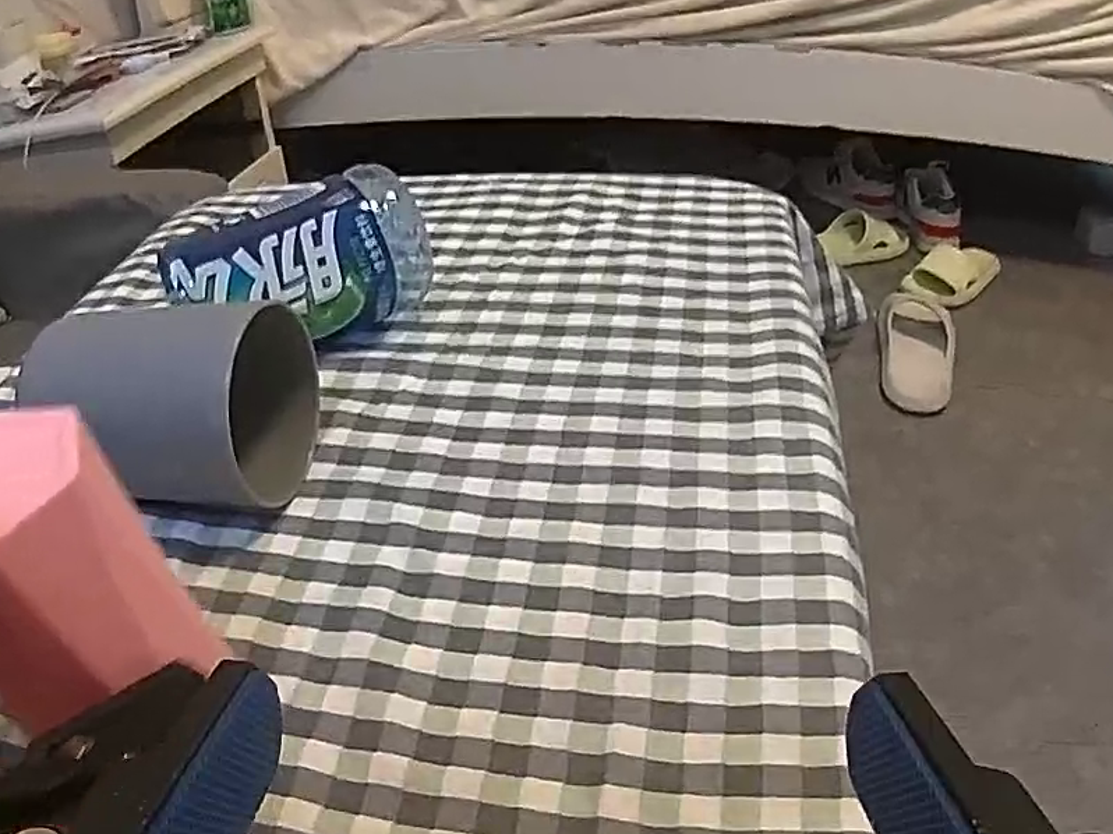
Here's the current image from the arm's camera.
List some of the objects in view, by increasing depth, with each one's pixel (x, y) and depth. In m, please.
- gray cylindrical cup: [209, 405]; 0.251 m
- blue plastic bottle: [350, 254]; 0.345 m
- slipper: [917, 336]; 1.210 m
- slipper: [946, 276]; 1.346 m
- slipper: [855, 237]; 1.489 m

